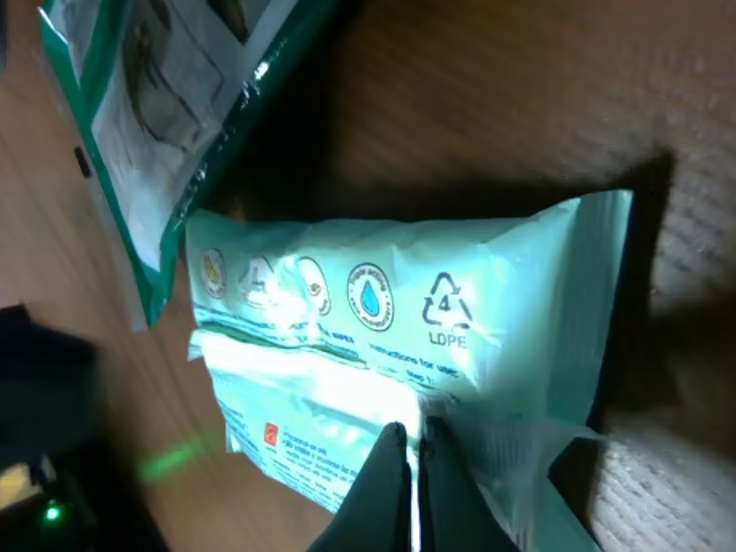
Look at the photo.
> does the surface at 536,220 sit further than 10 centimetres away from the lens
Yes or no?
No
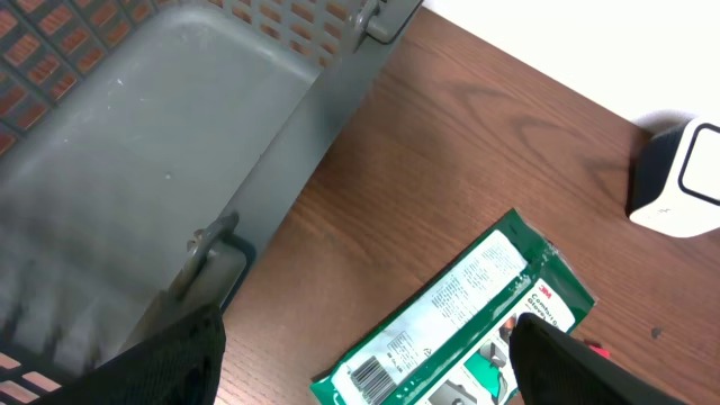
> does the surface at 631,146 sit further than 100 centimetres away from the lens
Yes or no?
No
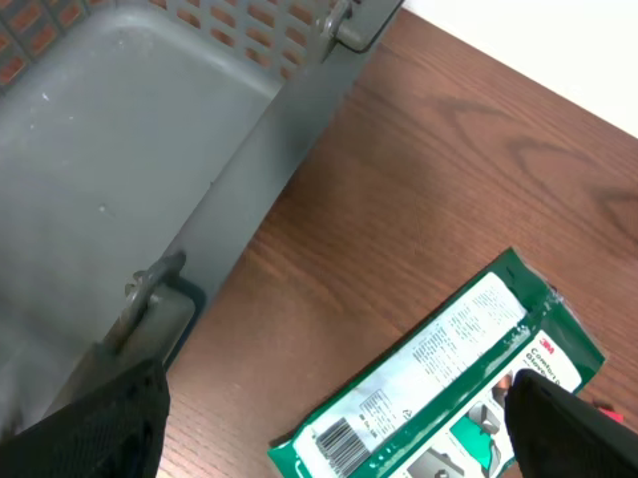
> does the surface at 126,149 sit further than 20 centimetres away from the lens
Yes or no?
Yes
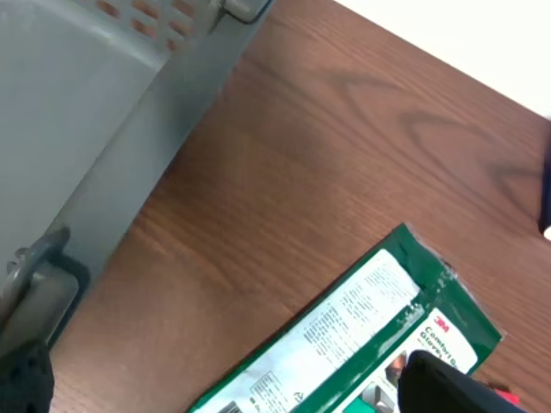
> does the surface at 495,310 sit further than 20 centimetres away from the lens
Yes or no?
Yes
